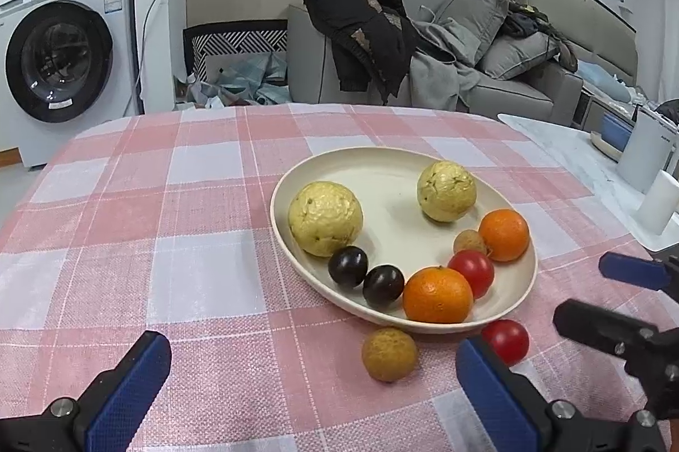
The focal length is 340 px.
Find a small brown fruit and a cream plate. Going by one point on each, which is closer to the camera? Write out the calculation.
Small brown fruit: at (389, 354), depth ~ 15.3 cm
Cream plate: at (378, 165), depth ~ 31.0 cm
Comparison: 15.3 < 31.0
Answer: small brown fruit
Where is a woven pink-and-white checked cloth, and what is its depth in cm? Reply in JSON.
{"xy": [211, 276], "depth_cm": 21.3}
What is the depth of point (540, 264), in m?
0.24
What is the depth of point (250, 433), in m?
0.14
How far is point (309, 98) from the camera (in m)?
1.22
